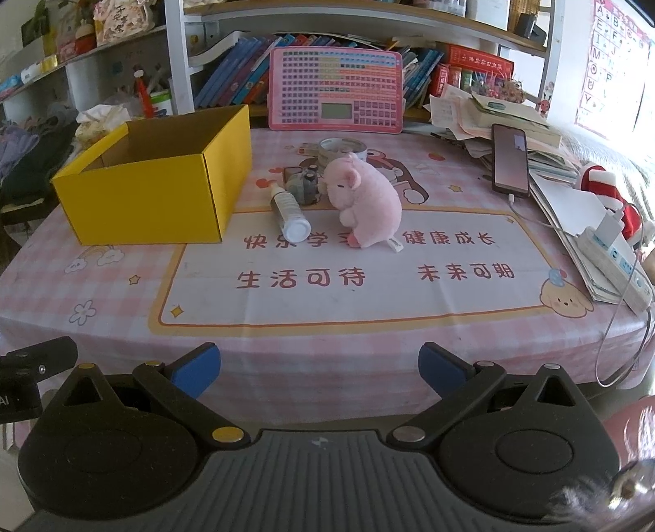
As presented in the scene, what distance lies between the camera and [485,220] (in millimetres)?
432

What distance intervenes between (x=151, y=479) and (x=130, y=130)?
60.6cm

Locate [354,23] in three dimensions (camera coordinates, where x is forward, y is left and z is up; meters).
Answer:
(0.698, -0.086, 0.716)

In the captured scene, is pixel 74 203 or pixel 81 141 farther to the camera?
pixel 81 141

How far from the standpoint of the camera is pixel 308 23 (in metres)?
0.702

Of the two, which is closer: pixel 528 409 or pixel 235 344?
pixel 528 409

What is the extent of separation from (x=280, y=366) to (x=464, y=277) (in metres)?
0.231

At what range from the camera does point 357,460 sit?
0.046m

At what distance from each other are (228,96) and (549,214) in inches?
31.35

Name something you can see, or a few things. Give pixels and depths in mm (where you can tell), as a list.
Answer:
- power strip (617, 261)
- open yellow cardboard box (159, 187): 316 mm
- phone (510, 158): 493 mm
- pink plush pig (365, 208): 335 mm
- small grey toy (306, 185): 411 mm
- white cap (289, 214): 359 mm

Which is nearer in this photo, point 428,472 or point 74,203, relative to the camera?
point 428,472

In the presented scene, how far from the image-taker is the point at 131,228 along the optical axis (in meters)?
0.347

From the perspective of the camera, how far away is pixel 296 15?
68.6cm

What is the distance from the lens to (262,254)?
0.356 m

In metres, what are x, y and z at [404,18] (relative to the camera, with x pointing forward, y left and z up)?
(0.596, -0.210, 0.652)

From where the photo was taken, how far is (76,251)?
0.349m

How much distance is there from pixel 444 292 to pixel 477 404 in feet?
0.893

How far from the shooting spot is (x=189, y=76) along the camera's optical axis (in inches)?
24.68
